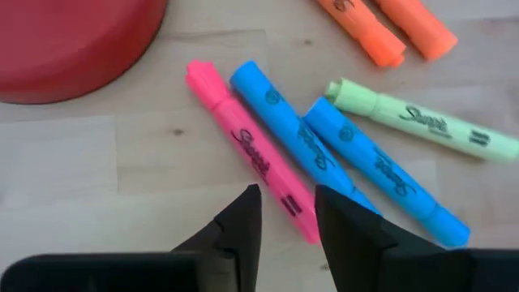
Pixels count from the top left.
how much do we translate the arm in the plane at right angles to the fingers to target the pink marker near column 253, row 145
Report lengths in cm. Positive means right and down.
-1.5, -0.7
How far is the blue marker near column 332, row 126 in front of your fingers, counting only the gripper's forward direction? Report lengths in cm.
5.2
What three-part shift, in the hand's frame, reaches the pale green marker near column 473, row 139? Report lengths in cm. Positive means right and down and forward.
12.4, -0.5, 6.1
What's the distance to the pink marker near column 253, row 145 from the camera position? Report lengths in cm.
14.7
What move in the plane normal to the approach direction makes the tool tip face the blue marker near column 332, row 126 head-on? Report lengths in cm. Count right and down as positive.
3.1, -1.6
